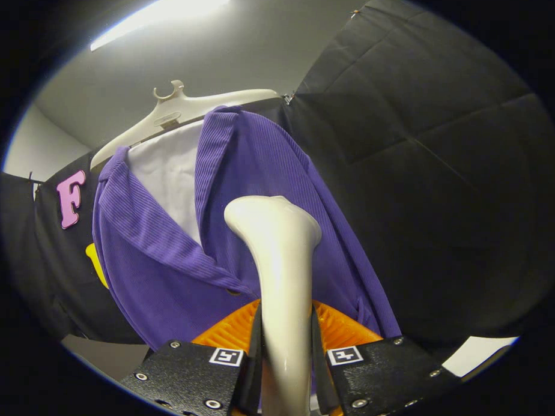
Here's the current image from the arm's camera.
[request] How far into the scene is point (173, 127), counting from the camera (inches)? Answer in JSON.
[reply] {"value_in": 11.0}
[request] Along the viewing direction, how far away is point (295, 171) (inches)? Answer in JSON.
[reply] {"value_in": 10.2}
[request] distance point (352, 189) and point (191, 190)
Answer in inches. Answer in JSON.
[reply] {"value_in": 29.6}
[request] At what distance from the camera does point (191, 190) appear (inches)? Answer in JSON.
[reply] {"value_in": 9.8}
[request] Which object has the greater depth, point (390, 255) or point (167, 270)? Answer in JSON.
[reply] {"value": "point (390, 255)"}
